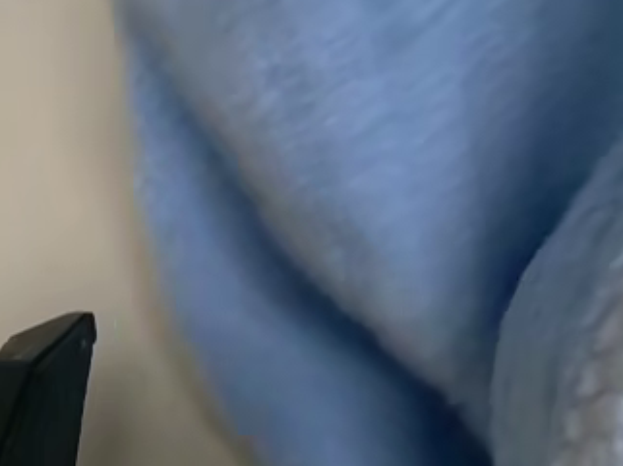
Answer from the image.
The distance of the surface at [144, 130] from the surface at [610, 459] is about 4.2 in.
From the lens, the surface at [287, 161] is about 5.8 in away.
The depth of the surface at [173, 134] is 6.1 in.
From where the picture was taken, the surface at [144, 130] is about 6.2 in away.
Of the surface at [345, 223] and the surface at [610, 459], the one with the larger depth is the surface at [345, 223].
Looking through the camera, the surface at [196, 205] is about 6.1 in away.
